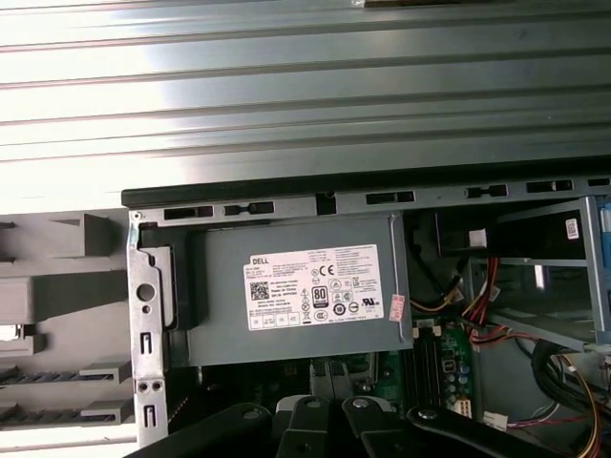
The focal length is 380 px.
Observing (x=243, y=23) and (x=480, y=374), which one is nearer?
(x=480, y=374)

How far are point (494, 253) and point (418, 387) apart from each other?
0.141m

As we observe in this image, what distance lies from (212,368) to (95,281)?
0.419 feet

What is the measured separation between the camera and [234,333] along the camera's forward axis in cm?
21.4

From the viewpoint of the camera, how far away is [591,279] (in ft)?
0.709

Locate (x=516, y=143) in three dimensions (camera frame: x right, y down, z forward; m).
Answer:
(0.217, -0.093, 0.385)

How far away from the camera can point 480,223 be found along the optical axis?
222mm

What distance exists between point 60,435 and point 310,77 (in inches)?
17.00

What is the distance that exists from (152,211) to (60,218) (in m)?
0.183

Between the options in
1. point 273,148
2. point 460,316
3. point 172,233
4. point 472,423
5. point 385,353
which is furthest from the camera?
point 273,148

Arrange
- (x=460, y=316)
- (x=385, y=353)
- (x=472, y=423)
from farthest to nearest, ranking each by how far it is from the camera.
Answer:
(x=385, y=353) → (x=460, y=316) → (x=472, y=423)

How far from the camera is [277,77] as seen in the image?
38.6 centimetres

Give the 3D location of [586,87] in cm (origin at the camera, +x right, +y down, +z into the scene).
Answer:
(29.4, -15.4, 39.0)

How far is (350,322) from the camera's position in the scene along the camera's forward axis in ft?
0.706

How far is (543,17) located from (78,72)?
489 millimetres

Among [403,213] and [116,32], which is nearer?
[403,213]

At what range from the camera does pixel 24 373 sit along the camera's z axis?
1.178ft

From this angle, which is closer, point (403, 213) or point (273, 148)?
point (403, 213)

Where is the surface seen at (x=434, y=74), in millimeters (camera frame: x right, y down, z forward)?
(134, -165, 389)

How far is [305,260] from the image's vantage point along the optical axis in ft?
0.711

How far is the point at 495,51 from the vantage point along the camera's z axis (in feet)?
1.284

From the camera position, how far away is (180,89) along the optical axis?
384mm

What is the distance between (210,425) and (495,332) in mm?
317
